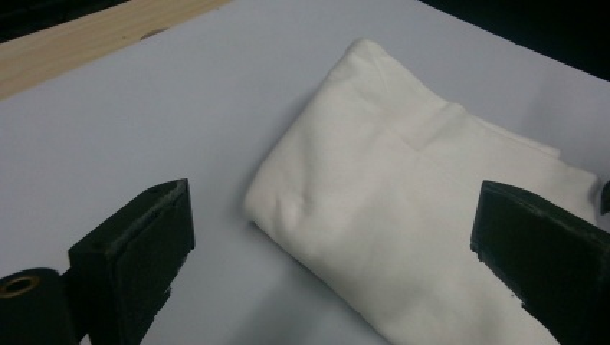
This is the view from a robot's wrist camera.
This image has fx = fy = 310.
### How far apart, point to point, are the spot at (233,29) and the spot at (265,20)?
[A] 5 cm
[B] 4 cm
[B]

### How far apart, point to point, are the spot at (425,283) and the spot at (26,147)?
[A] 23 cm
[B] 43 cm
[A]

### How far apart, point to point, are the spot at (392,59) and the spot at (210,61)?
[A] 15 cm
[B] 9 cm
[A]

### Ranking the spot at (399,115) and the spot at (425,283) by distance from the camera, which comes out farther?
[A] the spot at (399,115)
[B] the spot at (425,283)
[A]

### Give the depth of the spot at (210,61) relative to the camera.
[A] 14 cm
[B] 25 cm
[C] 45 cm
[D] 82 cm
[B]

